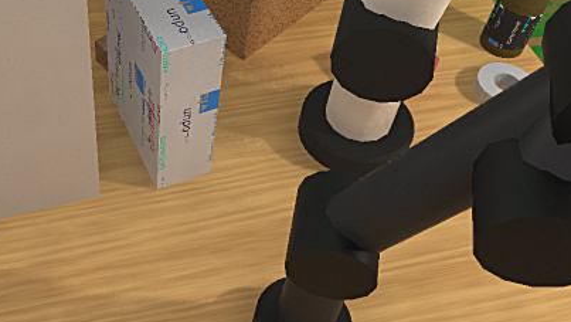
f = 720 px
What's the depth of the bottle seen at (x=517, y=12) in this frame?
Approximately 944 millimeters.
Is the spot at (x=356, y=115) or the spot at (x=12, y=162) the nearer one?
The spot at (x=12, y=162).
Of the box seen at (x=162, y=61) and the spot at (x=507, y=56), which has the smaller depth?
The box seen at (x=162, y=61).
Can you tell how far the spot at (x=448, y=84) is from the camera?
Approximately 957 millimeters.
